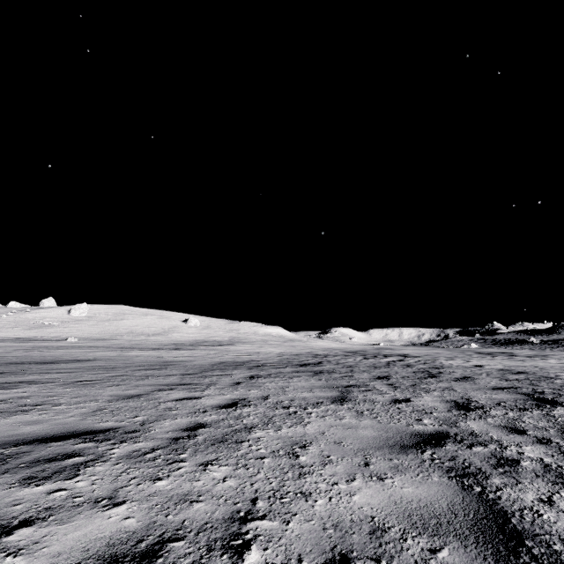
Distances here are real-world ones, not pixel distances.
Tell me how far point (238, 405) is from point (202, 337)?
5384cm

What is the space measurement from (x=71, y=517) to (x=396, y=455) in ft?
8.65

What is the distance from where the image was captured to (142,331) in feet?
184

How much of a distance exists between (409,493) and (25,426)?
4.40 metres

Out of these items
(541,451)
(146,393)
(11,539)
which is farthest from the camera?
(146,393)

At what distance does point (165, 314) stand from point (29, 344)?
47581 millimetres

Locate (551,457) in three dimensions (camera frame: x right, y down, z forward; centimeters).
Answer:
(264, 172, 276)

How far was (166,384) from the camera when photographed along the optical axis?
716 cm

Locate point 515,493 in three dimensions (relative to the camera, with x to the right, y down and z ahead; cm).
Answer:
(171, 155, 207)

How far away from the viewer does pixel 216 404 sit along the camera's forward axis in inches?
194

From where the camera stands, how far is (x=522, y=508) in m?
1.88

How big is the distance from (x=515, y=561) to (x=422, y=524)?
432 millimetres

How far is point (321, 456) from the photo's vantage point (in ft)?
8.84

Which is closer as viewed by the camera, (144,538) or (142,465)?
(144,538)

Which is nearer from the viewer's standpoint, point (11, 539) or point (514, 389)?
point (11, 539)

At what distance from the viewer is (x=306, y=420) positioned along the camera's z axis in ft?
13.1

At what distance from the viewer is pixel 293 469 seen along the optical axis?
2414mm

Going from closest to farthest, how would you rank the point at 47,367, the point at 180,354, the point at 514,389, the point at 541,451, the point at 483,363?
1. the point at 541,451
2. the point at 514,389
3. the point at 47,367
4. the point at 483,363
5. the point at 180,354

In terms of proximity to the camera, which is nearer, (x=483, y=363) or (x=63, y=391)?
(x=63, y=391)

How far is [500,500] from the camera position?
1.97 metres

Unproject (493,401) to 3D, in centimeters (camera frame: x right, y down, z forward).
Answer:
(417, 236, 558)

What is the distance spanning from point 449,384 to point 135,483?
8.21m

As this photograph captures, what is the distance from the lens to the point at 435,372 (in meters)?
11.2
